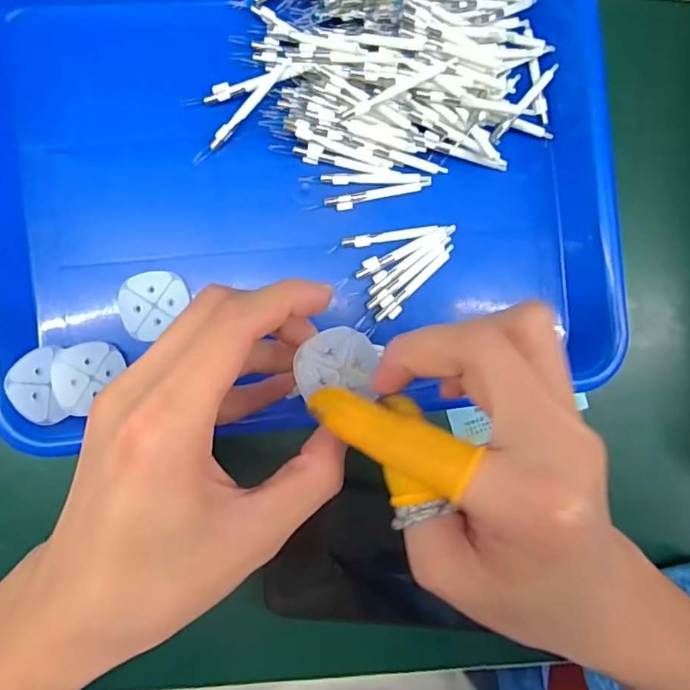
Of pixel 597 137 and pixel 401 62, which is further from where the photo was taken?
pixel 597 137

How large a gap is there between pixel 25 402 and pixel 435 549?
19.6 cm

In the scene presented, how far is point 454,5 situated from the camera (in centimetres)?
27.4

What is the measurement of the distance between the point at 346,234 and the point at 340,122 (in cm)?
5.7

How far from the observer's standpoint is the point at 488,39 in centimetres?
28.6

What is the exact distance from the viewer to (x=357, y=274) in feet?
0.967

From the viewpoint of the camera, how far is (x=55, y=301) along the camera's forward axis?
10.52 inches

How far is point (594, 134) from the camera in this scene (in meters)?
0.300

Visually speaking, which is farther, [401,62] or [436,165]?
[436,165]

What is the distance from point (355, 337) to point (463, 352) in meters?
0.059

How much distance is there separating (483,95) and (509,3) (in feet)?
0.198

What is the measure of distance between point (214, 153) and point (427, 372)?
0.575 ft

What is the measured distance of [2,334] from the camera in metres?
0.246

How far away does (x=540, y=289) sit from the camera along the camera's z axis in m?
0.322

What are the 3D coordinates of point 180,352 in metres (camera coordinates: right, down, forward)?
(-0.054, 0.002, 0.172)

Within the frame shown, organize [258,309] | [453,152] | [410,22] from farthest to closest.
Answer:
[453,152] → [410,22] → [258,309]

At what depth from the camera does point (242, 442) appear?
0.301 m

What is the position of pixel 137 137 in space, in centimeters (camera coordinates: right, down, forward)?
(-10.9, -10.9, 27.0)

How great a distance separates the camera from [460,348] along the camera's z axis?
0.176 m

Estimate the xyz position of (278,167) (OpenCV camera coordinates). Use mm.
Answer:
(-37, -96, 285)

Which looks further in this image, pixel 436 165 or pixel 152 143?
pixel 436 165

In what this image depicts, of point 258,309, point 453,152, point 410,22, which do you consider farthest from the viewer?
point 453,152

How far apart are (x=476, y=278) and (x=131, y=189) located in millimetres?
196
